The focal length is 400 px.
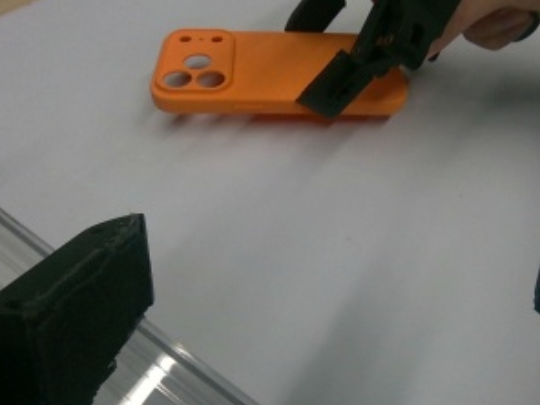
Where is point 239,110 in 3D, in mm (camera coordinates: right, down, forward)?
(-17, -55, 241)

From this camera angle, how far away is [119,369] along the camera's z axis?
0.17 meters

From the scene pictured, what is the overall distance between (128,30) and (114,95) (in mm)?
80

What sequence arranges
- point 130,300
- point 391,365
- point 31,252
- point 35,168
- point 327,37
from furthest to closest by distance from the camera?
point 327,37 > point 35,168 > point 31,252 > point 391,365 > point 130,300

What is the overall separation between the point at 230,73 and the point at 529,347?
21.6cm

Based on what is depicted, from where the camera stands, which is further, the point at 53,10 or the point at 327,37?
the point at 53,10

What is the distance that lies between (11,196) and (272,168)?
0.14m

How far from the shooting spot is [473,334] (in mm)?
174

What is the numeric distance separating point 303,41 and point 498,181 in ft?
0.50

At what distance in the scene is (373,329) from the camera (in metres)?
0.18

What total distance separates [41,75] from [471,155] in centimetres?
29.5

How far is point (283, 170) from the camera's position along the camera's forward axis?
0.766ft

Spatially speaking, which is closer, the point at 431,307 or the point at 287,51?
the point at 431,307

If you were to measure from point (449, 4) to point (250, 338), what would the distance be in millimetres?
179

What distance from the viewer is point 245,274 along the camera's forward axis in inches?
7.70

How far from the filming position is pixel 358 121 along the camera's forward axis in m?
0.26

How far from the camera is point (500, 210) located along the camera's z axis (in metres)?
0.21

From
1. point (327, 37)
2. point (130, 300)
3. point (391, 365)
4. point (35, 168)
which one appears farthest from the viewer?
point (327, 37)

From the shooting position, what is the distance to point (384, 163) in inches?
9.24

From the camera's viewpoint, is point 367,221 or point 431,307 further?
point 367,221

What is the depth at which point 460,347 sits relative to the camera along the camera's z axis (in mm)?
171

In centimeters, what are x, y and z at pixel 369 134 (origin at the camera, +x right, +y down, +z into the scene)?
(6.4, -4.4, 24.9)

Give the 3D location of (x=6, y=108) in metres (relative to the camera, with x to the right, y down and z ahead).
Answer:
(-0.168, -0.060, 0.270)
